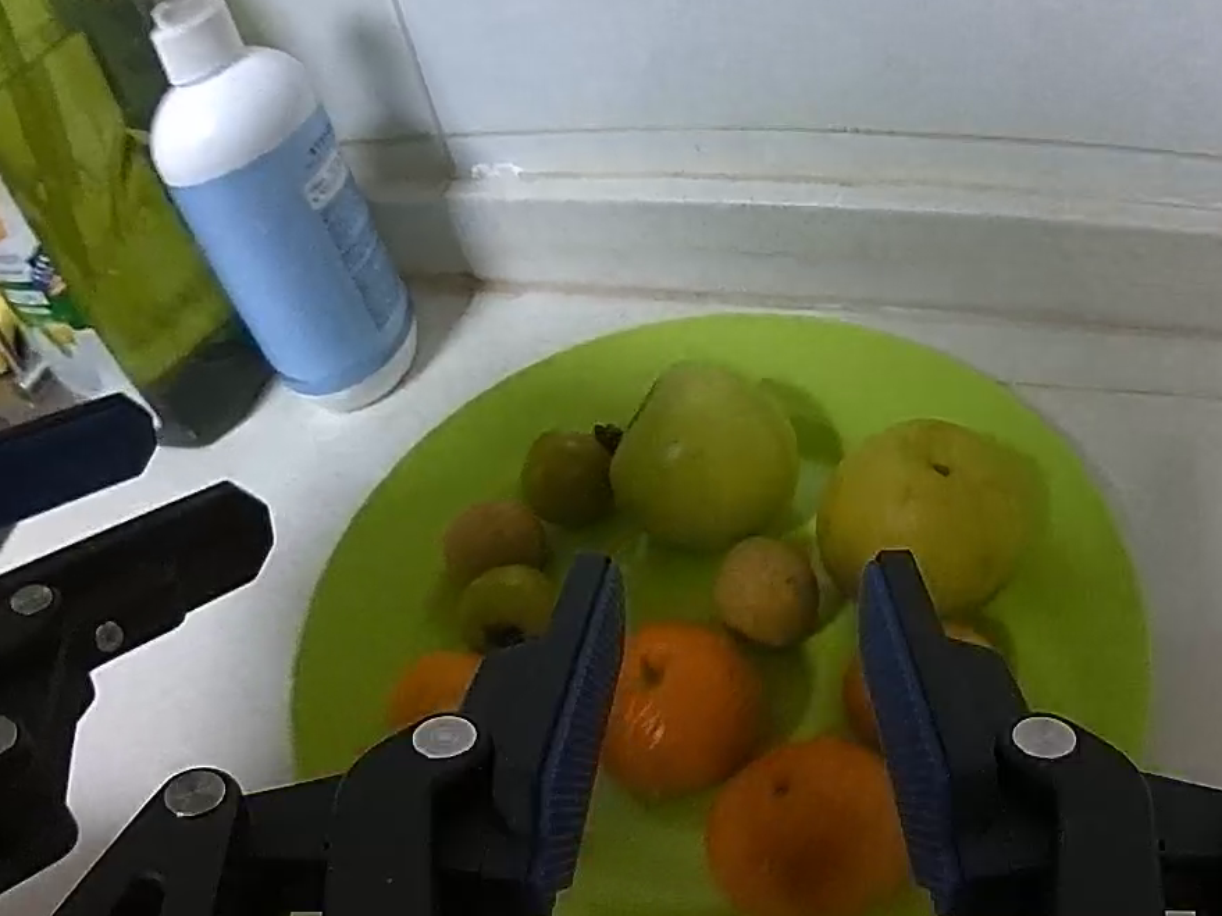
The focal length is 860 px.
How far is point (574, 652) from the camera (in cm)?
9.5
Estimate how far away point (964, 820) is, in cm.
7.2
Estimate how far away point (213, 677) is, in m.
0.222
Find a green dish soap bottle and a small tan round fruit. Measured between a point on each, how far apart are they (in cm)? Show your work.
Green dish soap bottle: pixel (21, 188), depth ≈ 20.5 cm
Small tan round fruit: pixel (763, 590), depth ≈ 19.8 cm
Difference in the image plane ≈ 26.6 cm
Depth difference = 20.5 - 19.8 = 0.7 cm
Total distance = √(difference in the image plane² + depth difference²) = √(26.6² + 0.7²) = 26.6 cm
